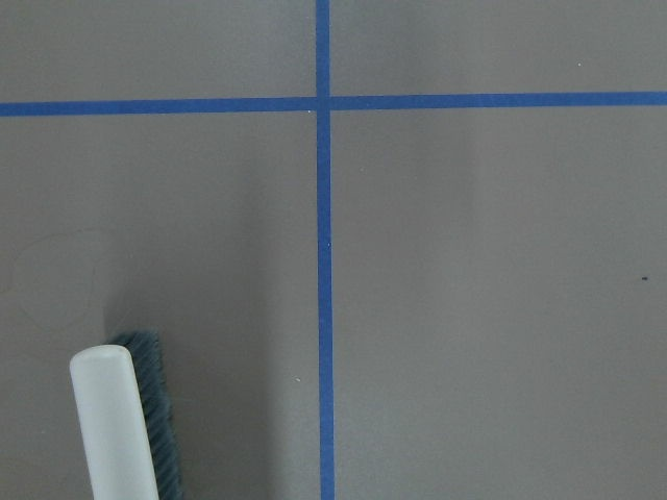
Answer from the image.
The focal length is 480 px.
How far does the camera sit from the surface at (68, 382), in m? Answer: 0.348 m
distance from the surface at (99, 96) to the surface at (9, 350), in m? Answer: 0.196 m
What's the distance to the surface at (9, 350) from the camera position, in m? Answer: 0.348 m
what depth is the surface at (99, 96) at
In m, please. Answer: 0.350 m
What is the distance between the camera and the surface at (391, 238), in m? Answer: 0.348 m
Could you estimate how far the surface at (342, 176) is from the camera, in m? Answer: 0.349 m
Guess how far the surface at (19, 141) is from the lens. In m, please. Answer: 0.350 m
